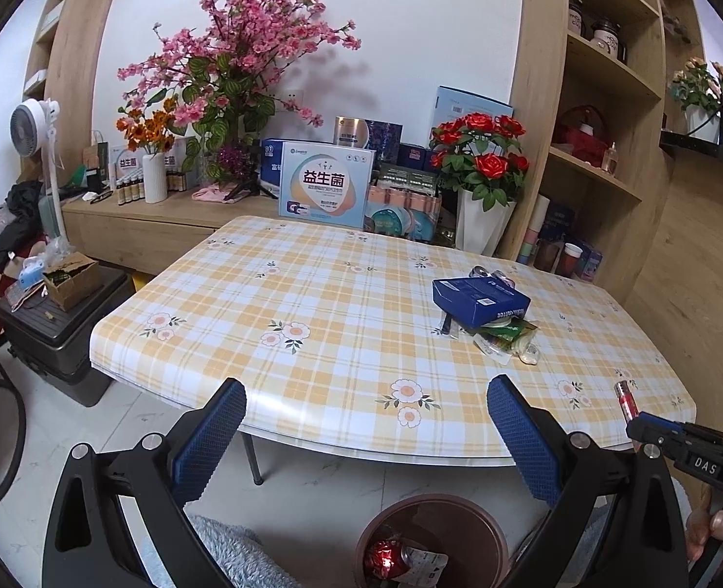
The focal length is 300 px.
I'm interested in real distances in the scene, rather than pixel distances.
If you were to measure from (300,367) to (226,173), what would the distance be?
0.936 metres

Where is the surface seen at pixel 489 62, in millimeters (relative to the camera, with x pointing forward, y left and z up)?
(779, -466, 849)

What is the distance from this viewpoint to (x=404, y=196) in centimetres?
75.7

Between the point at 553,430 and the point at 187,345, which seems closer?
the point at 553,430

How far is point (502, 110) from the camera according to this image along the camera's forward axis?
80.4 centimetres

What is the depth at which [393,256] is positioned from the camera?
0.680 m

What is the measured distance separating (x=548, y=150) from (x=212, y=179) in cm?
116.8

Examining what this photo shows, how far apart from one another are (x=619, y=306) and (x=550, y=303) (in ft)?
1.226

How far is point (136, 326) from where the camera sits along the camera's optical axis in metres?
0.351

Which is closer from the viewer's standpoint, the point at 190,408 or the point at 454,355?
the point at 190,408

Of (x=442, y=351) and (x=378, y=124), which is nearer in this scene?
(x=442, y=351)

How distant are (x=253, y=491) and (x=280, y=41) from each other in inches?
49.00

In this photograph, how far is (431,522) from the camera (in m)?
0.466

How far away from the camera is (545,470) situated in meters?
0.060

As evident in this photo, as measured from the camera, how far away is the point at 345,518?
22.78 inches

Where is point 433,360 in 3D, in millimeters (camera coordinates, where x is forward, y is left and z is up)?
(401, -99, -93)

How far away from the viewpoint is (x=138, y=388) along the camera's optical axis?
0.310m

